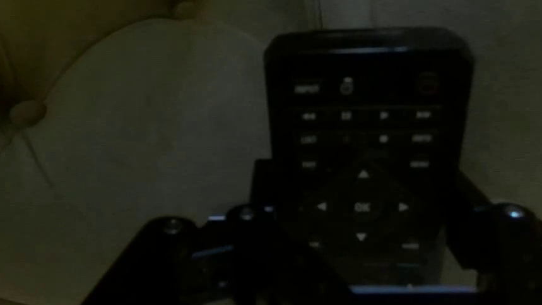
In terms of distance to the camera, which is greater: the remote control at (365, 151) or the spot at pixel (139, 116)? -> The spot at pixel (139, 116).
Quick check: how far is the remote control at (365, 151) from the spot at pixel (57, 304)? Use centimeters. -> Around 17.8 cm.
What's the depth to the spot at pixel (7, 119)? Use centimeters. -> Around 25.9 cm.
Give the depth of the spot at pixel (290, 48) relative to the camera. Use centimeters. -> Around 12.8 cm.
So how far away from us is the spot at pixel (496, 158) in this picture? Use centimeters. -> Around 17.1 cm.
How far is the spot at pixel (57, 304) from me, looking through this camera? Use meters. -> Around 0.231 m.
